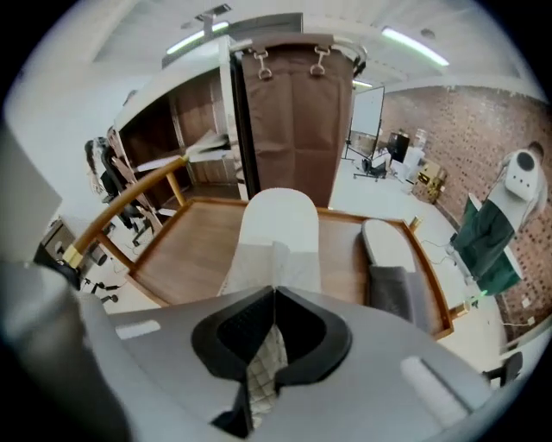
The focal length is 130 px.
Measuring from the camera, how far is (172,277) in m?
0.207

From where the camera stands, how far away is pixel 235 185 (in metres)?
0.879

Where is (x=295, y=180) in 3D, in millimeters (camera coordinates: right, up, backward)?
(57, 125, -395)

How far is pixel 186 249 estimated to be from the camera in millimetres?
254

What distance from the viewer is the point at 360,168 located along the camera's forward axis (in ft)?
8.509

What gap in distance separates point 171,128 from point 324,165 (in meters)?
1.088

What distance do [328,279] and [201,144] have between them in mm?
464

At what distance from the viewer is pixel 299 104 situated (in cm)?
24.8

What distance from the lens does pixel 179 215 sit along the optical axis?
333 millimetres

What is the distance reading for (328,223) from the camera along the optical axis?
0.968 feet

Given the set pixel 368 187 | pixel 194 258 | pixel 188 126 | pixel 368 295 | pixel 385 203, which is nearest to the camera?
pixel 368 295

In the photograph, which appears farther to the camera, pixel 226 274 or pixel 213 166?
pixel 213 166

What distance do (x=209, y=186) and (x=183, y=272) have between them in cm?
84.8

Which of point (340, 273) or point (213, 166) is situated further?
point (213, 166)

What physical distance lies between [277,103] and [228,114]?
0.123 metres

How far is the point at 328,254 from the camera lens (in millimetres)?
239

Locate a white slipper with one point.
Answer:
(276, 220)

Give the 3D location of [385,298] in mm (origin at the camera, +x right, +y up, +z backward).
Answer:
(158, -114, -142)
